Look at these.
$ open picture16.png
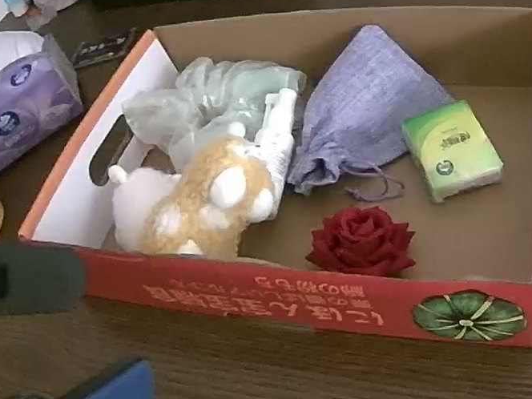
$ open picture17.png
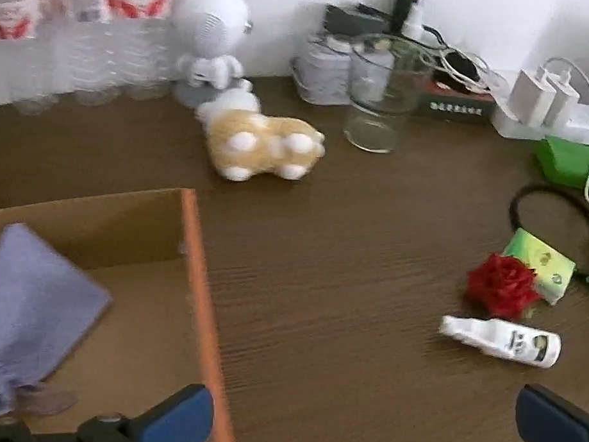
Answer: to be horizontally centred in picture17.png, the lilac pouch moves right.
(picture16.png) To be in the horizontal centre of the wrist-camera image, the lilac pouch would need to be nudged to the left.
